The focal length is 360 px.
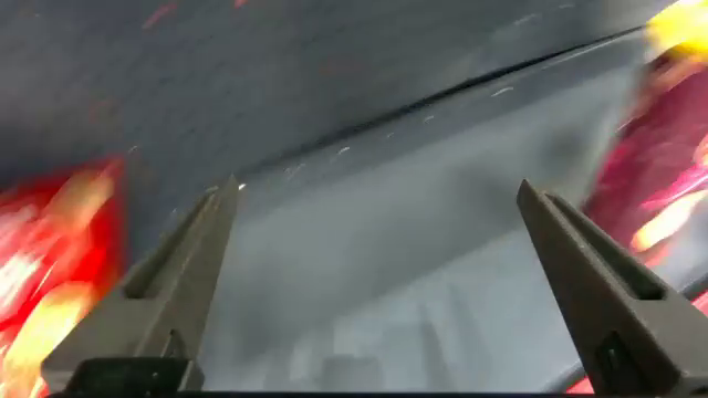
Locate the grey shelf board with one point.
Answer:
(387, 254)

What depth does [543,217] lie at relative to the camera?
11.0 cm
